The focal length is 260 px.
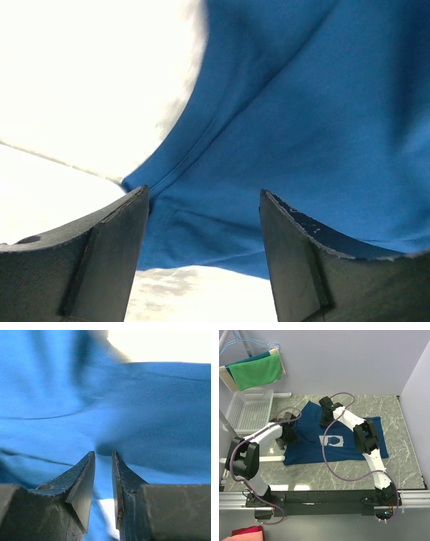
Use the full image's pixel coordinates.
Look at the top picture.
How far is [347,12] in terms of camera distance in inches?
5.03

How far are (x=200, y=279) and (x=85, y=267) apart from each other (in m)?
0.196

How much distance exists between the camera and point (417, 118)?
160mm

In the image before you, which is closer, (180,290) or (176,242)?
(176,242)

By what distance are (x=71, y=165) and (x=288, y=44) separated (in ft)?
0.513

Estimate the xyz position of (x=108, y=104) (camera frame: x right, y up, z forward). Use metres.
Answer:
(-0.062, 0.034, 0.156)

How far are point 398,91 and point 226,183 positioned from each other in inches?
4.65

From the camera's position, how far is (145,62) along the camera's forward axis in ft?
0.467

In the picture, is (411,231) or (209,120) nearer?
(209,120)

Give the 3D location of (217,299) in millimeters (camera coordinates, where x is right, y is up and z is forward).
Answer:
(3, -144, 274)

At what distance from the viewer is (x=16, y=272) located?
52mm

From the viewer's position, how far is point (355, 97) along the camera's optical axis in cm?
15.1

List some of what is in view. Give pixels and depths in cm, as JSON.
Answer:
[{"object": "t-shirt", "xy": [303, 121], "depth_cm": 15.8}]

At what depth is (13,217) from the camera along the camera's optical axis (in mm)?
205

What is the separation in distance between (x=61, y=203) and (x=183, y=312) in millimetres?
181

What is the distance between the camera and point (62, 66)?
0.143 m

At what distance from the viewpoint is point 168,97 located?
0.504ft

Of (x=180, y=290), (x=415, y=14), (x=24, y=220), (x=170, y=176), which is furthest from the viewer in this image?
(x=180, y=290)
